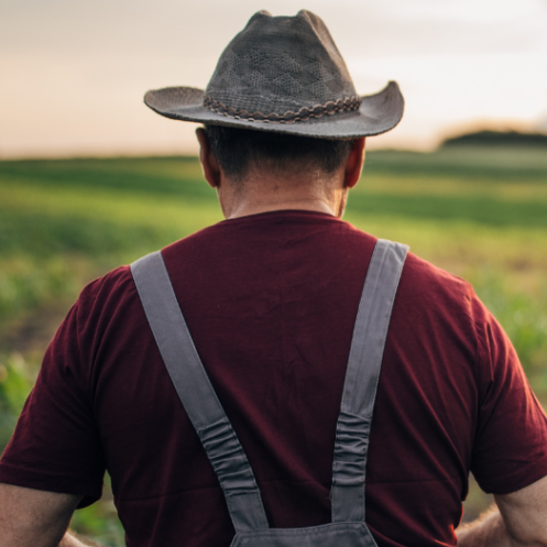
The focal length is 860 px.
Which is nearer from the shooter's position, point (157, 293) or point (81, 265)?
point (157, 293)

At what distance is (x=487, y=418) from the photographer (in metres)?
1.48

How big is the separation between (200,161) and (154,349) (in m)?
0.54

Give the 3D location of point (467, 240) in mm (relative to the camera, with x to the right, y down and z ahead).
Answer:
(5558, -951, 24457)

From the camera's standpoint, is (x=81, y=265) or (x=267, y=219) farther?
(x=81, y=265)

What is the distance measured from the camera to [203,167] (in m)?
1.72

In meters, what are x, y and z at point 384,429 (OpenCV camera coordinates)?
(0.18, 0.25, 1.38)

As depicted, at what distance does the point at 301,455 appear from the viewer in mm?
1375

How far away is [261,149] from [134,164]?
80211 millimetres

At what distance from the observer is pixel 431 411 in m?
1.38

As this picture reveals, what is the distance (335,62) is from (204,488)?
878 mm

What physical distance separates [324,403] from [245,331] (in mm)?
170

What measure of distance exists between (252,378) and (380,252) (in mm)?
300

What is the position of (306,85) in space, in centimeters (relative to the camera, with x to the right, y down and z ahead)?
(6, -35, 165)

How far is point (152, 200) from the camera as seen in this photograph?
4554 centimetres

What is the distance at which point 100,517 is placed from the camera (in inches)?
209

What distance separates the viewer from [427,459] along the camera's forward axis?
1.40 meters

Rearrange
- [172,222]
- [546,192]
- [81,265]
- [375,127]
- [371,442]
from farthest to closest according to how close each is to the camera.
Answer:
1. [546,192]
2. [172,222]
3. [81,265]
4. [375,127]
5. [371,442]

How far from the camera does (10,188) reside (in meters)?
50.8

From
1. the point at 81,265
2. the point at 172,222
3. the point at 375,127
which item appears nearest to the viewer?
the point at 375,127

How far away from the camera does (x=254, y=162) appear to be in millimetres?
1569

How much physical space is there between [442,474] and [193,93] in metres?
1.03
